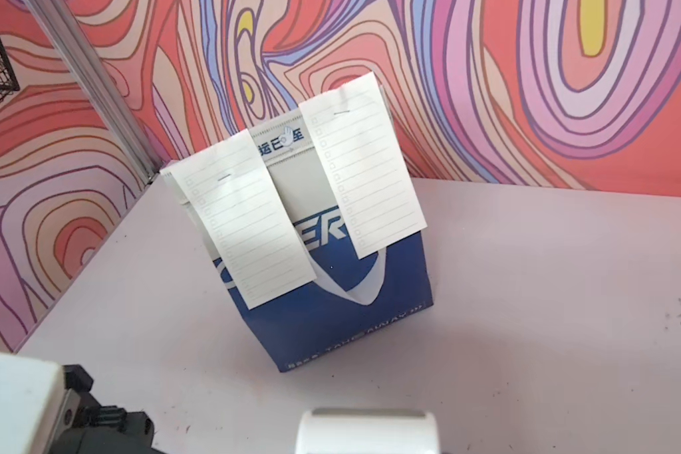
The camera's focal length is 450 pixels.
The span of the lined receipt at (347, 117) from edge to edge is 7.1 cm.
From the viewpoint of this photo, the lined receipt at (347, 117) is 39.9 cm away.
